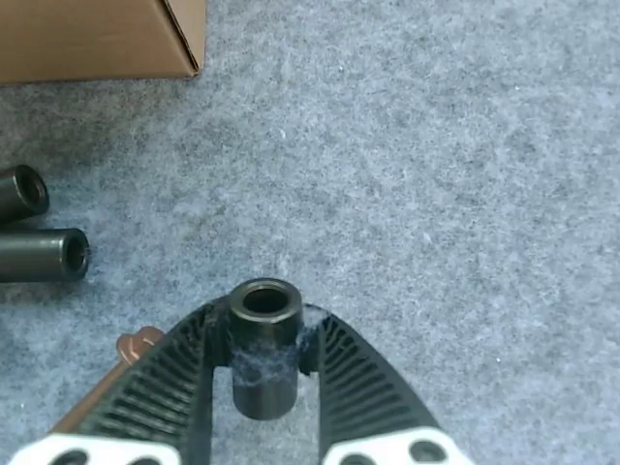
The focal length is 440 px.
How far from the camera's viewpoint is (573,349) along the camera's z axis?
0.143 metres

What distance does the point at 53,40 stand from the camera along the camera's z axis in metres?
0.142

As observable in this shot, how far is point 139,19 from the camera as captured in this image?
5.32 inches

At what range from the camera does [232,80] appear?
169mm

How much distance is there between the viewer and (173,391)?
0.089 metres

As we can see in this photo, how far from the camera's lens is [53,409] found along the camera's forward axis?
0.147 metres

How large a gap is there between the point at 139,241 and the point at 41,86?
0.077 metres

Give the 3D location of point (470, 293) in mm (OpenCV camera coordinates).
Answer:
(52, 20, 148)

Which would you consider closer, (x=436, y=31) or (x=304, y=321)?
(x=304, y=321)

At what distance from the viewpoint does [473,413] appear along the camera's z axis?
14.0 cm

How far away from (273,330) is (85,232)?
0.313ft

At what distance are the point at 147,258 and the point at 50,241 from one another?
0.099 feet

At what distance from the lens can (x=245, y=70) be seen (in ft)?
0.556

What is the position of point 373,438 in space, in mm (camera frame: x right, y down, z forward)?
(10, 37, 79)

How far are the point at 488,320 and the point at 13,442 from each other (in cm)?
16.5

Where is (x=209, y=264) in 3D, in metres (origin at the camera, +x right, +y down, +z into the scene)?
(-0.038, 0.011, 0.154)

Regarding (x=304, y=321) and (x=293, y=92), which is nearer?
(x=304, y=321)

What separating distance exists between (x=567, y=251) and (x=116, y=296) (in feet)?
0.513

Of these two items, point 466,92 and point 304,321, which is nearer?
point 304,321

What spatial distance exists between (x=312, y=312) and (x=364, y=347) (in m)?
0.019

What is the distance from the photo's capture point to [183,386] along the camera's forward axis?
9.0 centimetres
